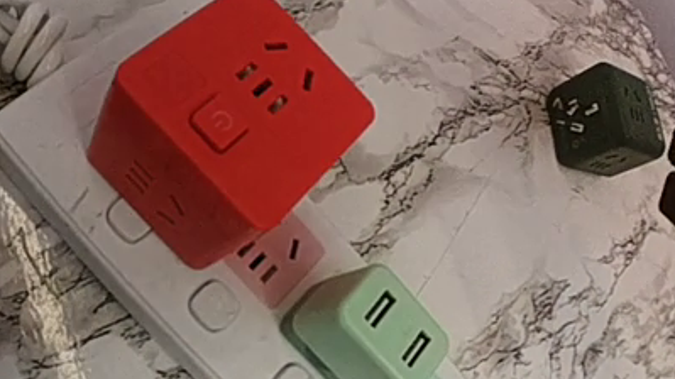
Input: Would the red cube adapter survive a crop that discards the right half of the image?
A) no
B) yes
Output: B) yes
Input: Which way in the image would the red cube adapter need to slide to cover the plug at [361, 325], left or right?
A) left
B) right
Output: B) right
